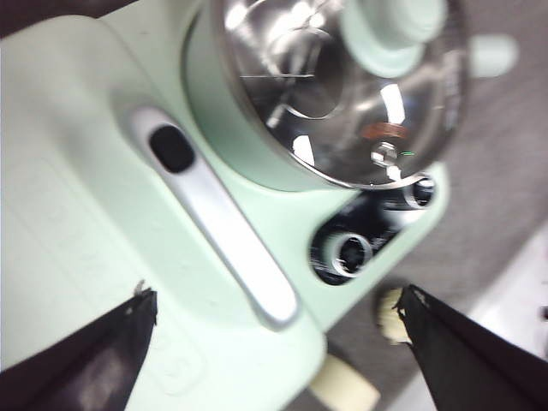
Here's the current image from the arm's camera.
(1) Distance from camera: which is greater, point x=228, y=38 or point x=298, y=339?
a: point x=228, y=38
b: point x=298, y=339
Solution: b
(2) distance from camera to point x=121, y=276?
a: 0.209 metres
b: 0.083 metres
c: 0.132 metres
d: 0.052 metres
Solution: a
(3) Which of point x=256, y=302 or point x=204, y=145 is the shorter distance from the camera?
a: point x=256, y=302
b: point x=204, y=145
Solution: a
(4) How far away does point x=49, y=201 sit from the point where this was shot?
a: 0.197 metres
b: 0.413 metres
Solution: a
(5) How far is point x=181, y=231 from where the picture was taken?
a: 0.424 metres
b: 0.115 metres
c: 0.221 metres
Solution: c
